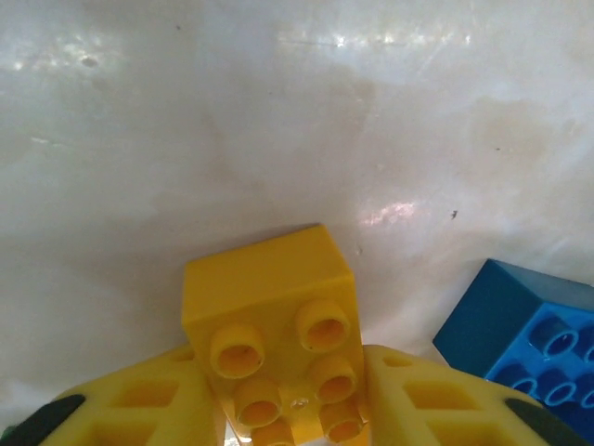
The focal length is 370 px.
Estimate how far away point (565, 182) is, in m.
0.094
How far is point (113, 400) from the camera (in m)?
0.064
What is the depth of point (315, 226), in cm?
8.2
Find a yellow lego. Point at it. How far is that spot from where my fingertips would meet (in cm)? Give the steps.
Where the fingertips would meet: at (294, 359), depth ≈ 9.4 cm
Yellow lego: at (271, 316), depth ≈ 6.6 cm
Ahead = object depth - fingertip depth = 6.6 - 9.4 = -2.8 cm
Right of the fingertips ≈ -0.4 cm
Down from the fingertips ≈ -1.8 cm
Total distance = √(ahead² + right² + down²) = √((-2.8)² + (-0.4)² + (-1.8)²) = 3.4 cm
